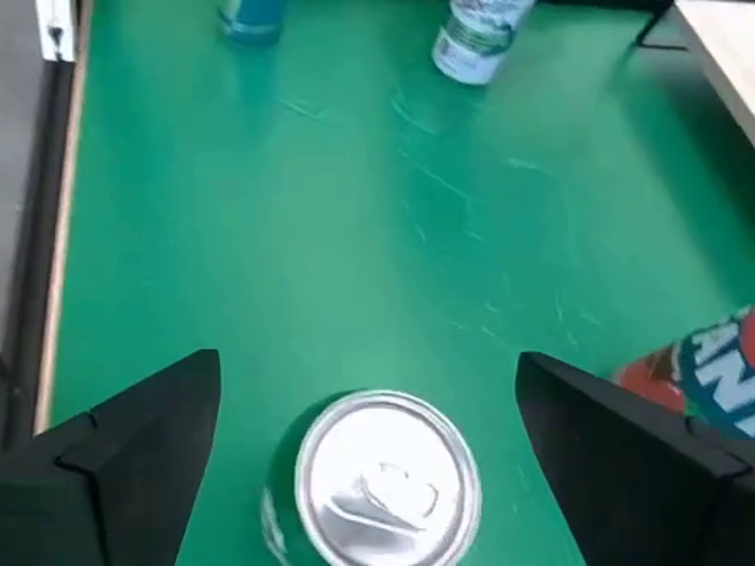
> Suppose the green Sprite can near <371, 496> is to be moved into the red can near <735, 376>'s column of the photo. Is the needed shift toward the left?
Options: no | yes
no
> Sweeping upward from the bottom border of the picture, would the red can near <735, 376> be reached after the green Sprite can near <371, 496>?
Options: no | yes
yes
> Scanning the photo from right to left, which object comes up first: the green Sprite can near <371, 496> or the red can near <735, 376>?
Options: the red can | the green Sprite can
the red can
